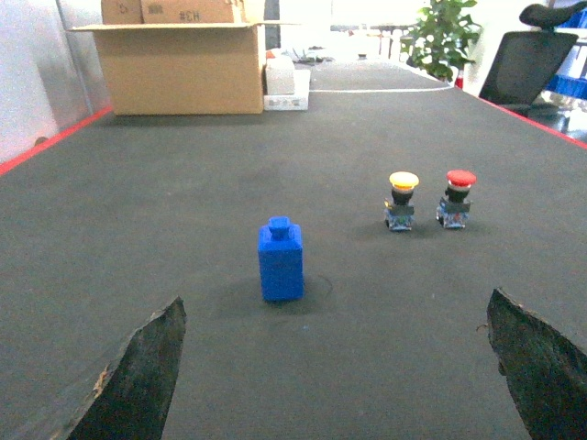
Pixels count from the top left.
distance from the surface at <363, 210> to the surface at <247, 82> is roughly 68.3 cm
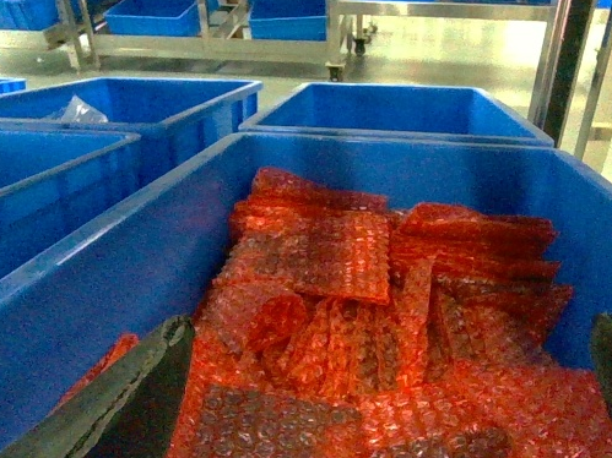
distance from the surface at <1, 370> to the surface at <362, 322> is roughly 22.1 cm
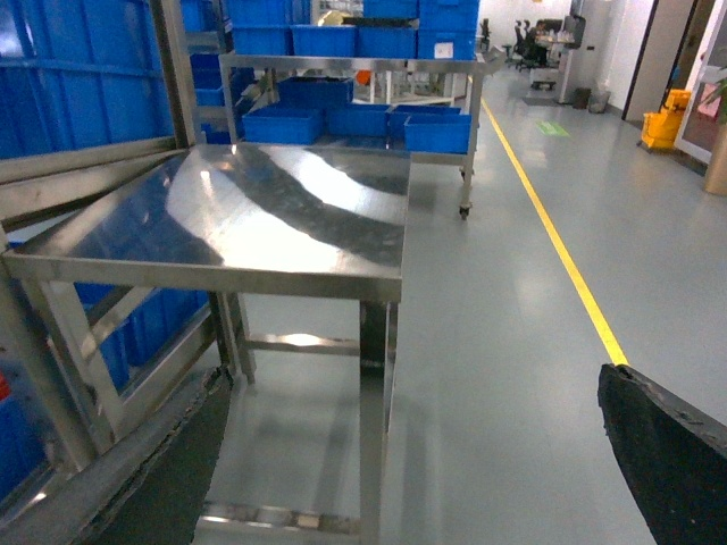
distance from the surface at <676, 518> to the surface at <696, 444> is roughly 1.5 cm
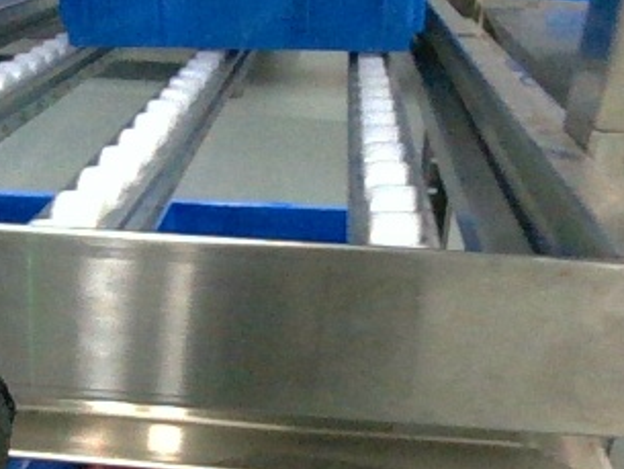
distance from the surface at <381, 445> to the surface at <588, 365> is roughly 8.0 cm
